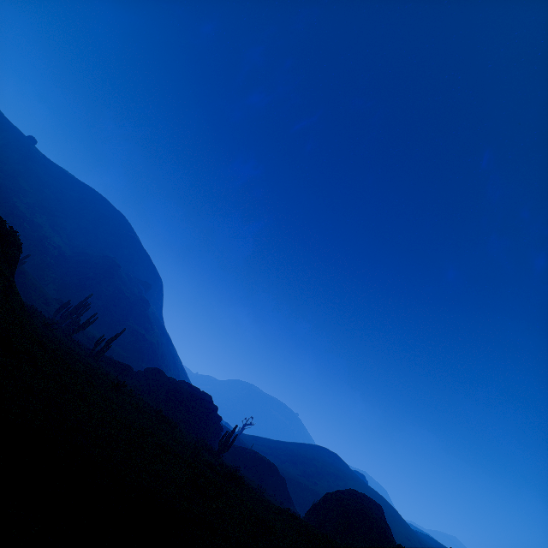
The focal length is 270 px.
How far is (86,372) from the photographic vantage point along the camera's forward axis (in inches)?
493

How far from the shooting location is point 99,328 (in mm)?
62719

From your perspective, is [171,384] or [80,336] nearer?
[171,384]

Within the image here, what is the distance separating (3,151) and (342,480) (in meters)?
131

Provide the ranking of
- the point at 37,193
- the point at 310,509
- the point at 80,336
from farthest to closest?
1. the point at 37,193
2. the point at 80,336
3. the point at 310,509

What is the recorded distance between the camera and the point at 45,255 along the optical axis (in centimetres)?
6378

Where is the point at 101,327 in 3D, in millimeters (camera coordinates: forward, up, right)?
(63219, -12347, -39808)

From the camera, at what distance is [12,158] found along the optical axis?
78562mm

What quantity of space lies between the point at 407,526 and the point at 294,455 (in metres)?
32.4

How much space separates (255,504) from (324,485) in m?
71.2

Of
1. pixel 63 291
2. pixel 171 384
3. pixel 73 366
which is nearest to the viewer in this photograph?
pixel 73 366

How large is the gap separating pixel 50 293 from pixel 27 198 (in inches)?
1423

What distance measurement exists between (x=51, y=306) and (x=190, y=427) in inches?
1289

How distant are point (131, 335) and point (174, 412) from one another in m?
40.9

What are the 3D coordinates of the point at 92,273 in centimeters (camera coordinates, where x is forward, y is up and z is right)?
(7288, 11, -4839)

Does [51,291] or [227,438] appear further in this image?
[51,291]

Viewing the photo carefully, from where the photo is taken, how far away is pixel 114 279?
258ft

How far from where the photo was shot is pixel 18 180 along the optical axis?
243ft

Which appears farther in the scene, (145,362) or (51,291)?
(145,362)

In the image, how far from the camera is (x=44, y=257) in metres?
63.0

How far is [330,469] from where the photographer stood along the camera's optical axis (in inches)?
2968

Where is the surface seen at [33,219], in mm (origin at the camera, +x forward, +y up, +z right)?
(68938, 13680, -60428)

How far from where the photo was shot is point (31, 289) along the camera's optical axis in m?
43.4
